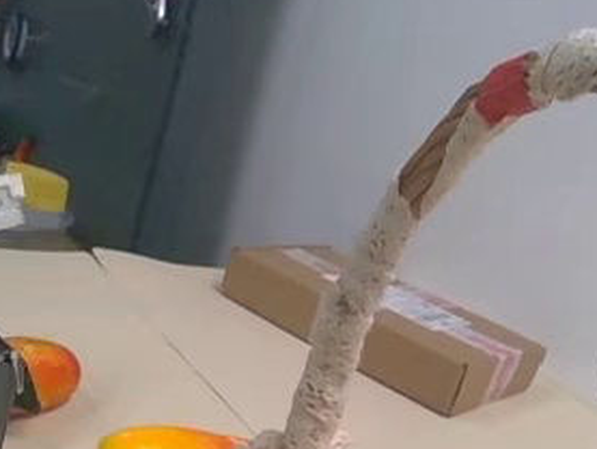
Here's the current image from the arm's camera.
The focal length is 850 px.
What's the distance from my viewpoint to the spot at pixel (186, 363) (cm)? 62.7 centimetres.
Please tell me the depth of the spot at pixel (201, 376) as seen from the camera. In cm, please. 61.0 centimetres.
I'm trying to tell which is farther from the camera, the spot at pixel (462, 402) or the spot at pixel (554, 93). The spot at pixel (462, 402).
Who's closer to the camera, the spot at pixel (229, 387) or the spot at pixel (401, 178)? The spot at pixel (401, 178).
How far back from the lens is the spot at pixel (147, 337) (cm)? 65.7 centimetres.
